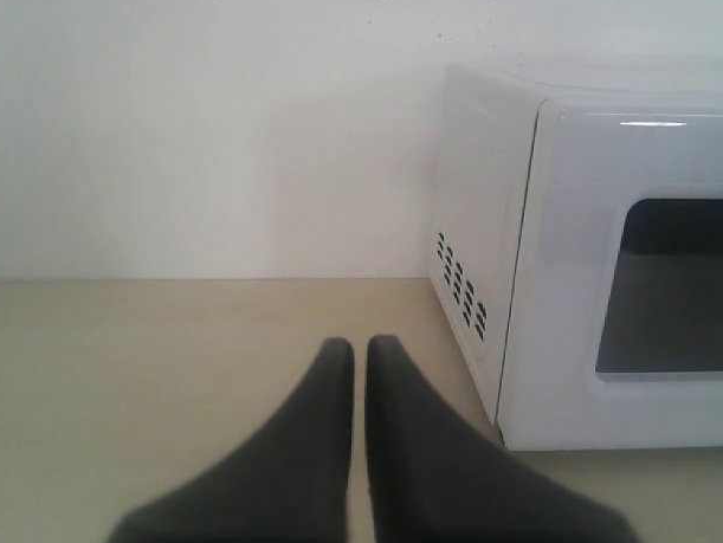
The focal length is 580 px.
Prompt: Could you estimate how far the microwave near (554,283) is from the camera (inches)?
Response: 14.2 in

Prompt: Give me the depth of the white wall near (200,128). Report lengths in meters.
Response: 0.602 m

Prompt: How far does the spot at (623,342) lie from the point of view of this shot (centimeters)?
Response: 38.6 cm

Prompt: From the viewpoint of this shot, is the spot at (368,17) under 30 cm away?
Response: no

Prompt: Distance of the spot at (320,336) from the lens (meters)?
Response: 0.582 m

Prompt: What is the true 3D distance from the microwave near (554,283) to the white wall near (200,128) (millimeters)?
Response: 406 mm

